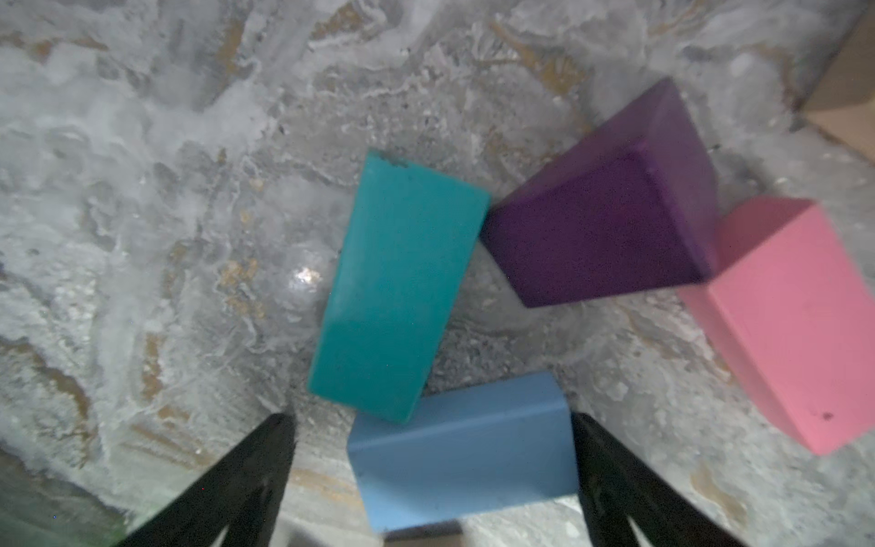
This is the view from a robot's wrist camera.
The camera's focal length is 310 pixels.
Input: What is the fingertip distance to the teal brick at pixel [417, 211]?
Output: Estimated at 6.6 centimetres.
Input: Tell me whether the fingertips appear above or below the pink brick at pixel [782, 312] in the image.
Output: The fingertips appear below the pink brick at pixel [782, 312] in the image.
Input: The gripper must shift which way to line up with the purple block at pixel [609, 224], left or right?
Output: My answer: right.
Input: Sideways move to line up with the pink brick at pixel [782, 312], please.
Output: Just about 8.4 centimetres to the right.
